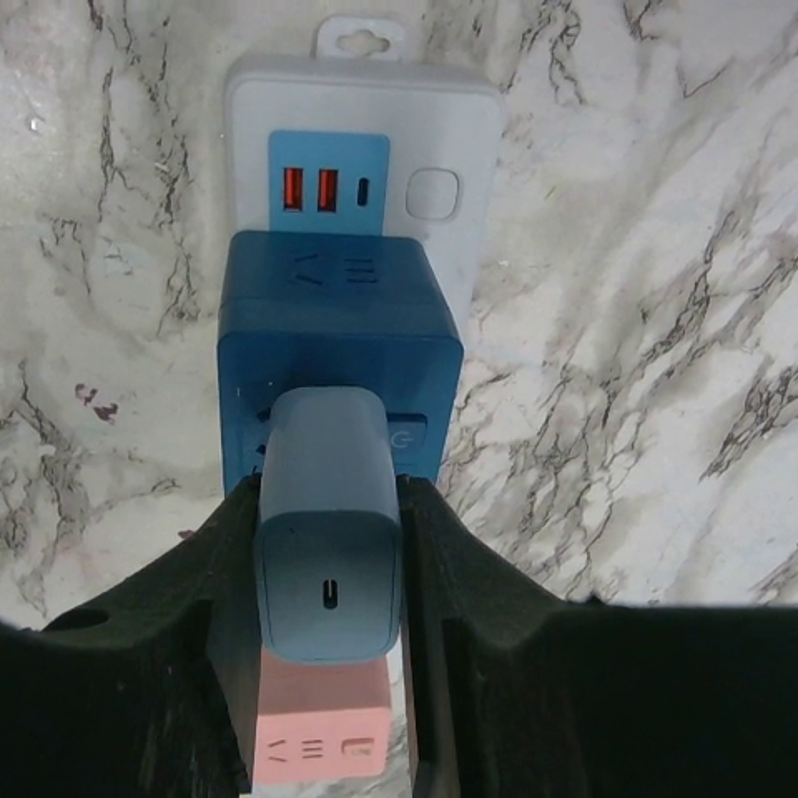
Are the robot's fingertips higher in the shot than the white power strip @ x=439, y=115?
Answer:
no
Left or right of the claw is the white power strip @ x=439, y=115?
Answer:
right
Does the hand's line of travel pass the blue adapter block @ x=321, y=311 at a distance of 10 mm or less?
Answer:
no
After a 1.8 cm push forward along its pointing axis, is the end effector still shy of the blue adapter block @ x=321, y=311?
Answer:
yes
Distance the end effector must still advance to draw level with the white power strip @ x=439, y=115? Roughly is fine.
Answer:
about 0.10 m
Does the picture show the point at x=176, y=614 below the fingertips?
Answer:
yes
